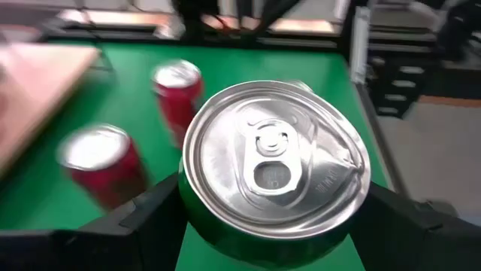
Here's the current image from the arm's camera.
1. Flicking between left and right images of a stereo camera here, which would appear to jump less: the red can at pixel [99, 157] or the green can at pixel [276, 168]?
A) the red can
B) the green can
A
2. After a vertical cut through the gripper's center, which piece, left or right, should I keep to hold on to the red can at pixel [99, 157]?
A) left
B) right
A
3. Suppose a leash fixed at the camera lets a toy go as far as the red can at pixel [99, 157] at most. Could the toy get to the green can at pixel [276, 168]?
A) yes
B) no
A
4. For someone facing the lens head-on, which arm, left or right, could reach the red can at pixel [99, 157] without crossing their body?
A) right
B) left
A
